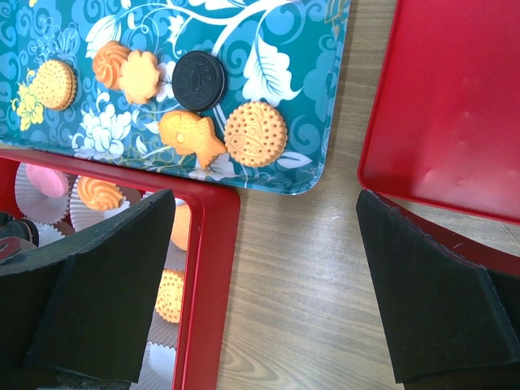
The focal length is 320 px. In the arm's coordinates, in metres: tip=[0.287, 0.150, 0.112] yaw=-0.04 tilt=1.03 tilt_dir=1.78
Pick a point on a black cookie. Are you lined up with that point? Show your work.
Black cookie: at (199, 75)
Spot straight below the gripper: (311, 231)
Error right in the picture ~ -0.075 m
Error up in the picture ~ 0.119 m
Picture right, in the arm's axes = (cos(yaw), sin(yaw)) = (cos(-0.04), sin(-0.04)) = (0.999, -0.040)
Picture up, in the arm's axes = (-sin(yaw), cos(yaw)) = (0.040, 0.999)
Move = error right * picture right + error up * picture up = -0.075 * (0.999, -0.040) + 0.119 * (0.040, 0.999) = (-0.070, 0.122) m
Goal = tip + move = (0.287, 0.150) + (-0.070, 0.122) = (0.217, 0.272) m
Distance to move = sqrt((-0.070)**2 + 0.122**2) = 0.141 m
Lined up (within 0.02 m)? 0.141 >= 0.02, so no
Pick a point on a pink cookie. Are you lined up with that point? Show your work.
Pink cookie: at (51, 182)
Spot straight below the gripper: (311, 231)
Error right in the picture ~ -0.255 m
Error up in the picture ~ 0.049 m
Picture right, in the arm's axes = (cos(yaw), sin(yaw)) = (cos(-0.04), sin(-0.04)) = (0.999, -0.040)
Picture up, in the arm's axes = (-sin(yaw), cos(yaw)) = (0.040, 0.999)
Move = error right * picture right + error up * picture up = -0.255 * (0.999, -0.040) + 0.049 * (0.040, 0.999) = (-0.253, 0.059) m
Goal = tip + move = (0.287, 0.150) + (-0.253, 0.059) = (0.034, 0.209) m
Distance to move = sqrt((-0.253)**2 + 0.059**2) = 0.260 m
Lined up (within 0.02 m)? 0.260 >= 0.02, so no
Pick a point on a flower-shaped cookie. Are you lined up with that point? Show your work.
Flower-shaped cookie: at (140, 72)
Spot straight below the gripper: (311, 231)
Error right in the picture ~ -0.130 m
Error up in the picture ~ 0.131 m
Picture right, in the arm's axes = (cos(yaw), sin(yaw)) = (cos(-0.04), sin(-0.04)) = (0.999, -0.040)
Picture up, in the arm's axes = (-sin(yaw), cos(yaw)) = (0.040, 0.999)
Move = error right * picture right + error up * picture up = -0.130 * (0.999, -0.040) + 0.131 * (0.040, 0.999) = (-0.125, 0.136) m
Goal = tip + move = (0.287, 0.150) + (-0.125, 0.136) = (0.162, 0.286) m
Distance to move = sqrt((-0.125)**2 + 0.136**2) = 0.185 m
Lined up (within 0.02 m)? 0.185 >= 0.02, so no
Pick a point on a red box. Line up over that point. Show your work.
Red box: at (214, 205)
Spot straight below the gripper: (311, 231)
Error right in the picture ~ -0.058 m
Error up in the picture ~ 0.019 m
Picture right, in the arm's axes = (cos(yaw), sin(yaw)) = (cos(-0.04), sin(-0.04)) = (0.999, -0.040)
Picture up, in the arm's axes = (-sin(yaw), cos(yaw)) = (0.040, 0.999)
Move = error right * picture right + error up * picture up = -0.058 * (0.999, -0.040) + 0.019 * (0.040, 0.999) = (-0.057, 0.021) m
Goal = tip + move = (0.287, 0.150) + (-0.057, 0.021) = (0.230, 0.171) m
Distance to move = sqrt((-0.057)**2 + 0.021**2) = 0.061 m
Lined up to begin with (within 0.02 m)? 0.061 >= 0.02, so no
